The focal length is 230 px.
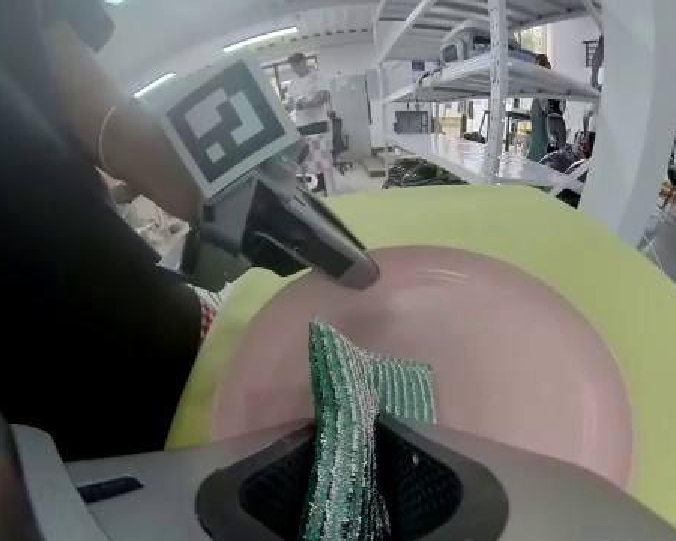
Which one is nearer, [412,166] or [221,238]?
[221,238]

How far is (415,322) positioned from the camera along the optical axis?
0.559ft

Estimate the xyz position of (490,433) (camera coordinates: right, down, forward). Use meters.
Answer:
(0.097, 0.101, 0.102)

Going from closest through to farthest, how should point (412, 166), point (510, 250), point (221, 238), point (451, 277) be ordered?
point (221, 238), point (451, 277), point (510, 250), point (412, 166)

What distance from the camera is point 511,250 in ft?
0.812

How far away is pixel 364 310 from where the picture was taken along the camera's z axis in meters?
0.183

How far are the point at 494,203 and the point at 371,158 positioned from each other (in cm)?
476.6

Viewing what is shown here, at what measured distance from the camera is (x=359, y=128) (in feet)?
15.160

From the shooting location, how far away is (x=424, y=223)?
342 millimetres

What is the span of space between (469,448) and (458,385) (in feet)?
0.273

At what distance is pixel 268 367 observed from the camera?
13.9 centimetres

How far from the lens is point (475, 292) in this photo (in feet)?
0.559

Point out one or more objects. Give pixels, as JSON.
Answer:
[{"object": "green scrubber", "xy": [374, 376]}]

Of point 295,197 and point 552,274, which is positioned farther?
point 552,274

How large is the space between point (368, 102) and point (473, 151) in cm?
432.8

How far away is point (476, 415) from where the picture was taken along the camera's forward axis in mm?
111

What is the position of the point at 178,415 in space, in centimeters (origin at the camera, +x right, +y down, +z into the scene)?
(-12.3, 10.3, 12.9)
